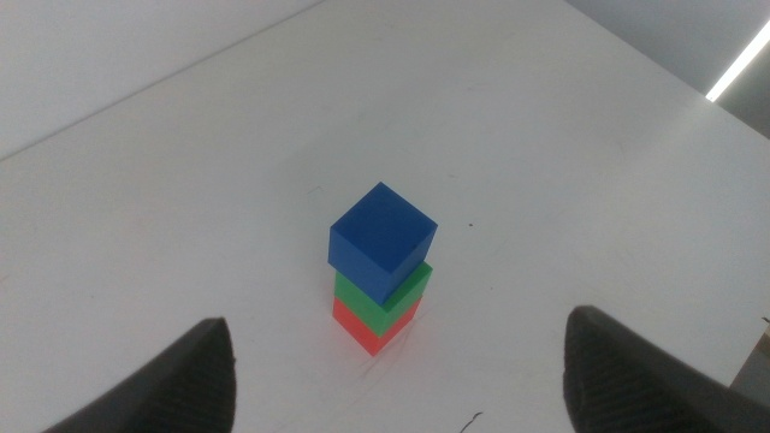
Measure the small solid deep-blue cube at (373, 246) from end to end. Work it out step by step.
Actual size ≈ 6.8 cm
Edges: (347, 278), (410, 204)
Size in pixels = √((410 − 347)² + (278 − 204)²) = 97 px
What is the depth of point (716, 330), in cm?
49.9
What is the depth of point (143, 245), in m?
0.51
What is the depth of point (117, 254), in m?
0.50
